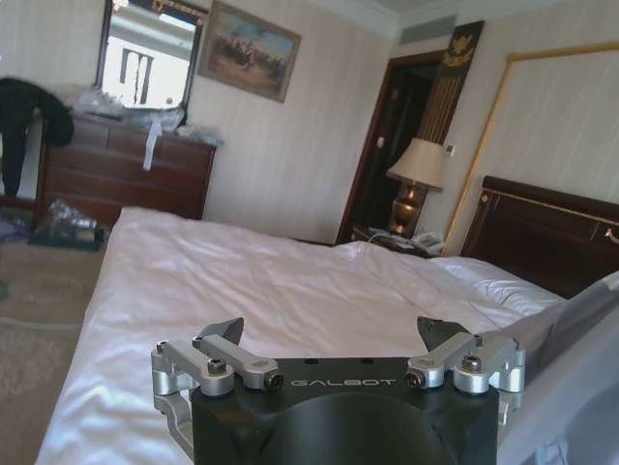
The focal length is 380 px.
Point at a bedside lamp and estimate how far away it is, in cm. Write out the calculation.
Position in the image: (418, 169)
Edge pixels: (391, 218), (436, 143)
Apparent size = sqrt((436 - 391)^2 + (218 - 143)^2) = 87 px
Actual size ≈ 63.9 cm
Depth = focal length * actual size / apparent size = 380 * 63.9 / 87 = 279.1 cm
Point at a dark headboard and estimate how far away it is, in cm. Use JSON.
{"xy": [548, 236], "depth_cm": 210.9}
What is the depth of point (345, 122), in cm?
395.1
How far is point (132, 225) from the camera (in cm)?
143.6
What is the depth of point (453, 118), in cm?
296.2
